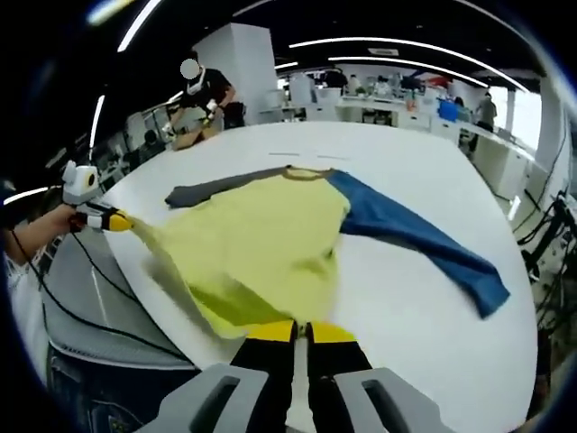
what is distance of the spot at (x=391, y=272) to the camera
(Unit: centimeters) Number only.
22.4
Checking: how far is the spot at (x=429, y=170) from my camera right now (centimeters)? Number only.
43.3
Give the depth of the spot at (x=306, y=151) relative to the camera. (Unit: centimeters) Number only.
60.2
